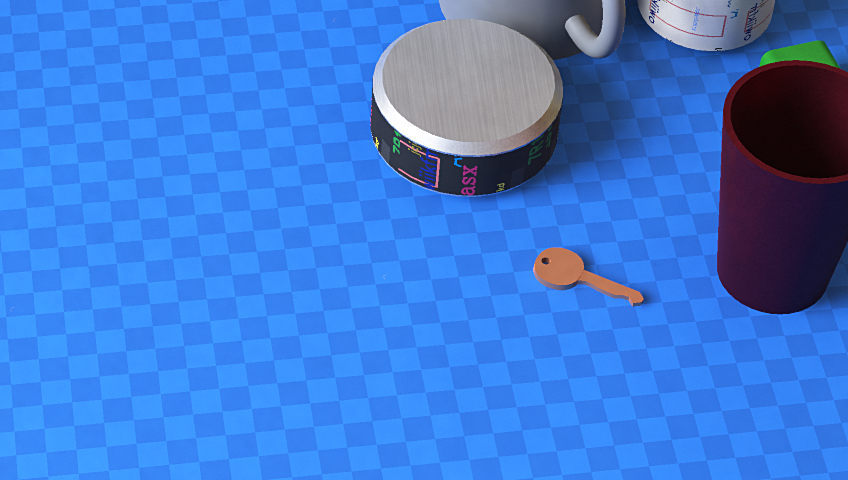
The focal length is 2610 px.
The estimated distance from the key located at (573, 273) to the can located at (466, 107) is 3.5 in.
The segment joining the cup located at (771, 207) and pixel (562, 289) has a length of 4.3 in.
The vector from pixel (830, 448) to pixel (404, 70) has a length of 10.0 in.
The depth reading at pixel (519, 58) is 46.0 in.
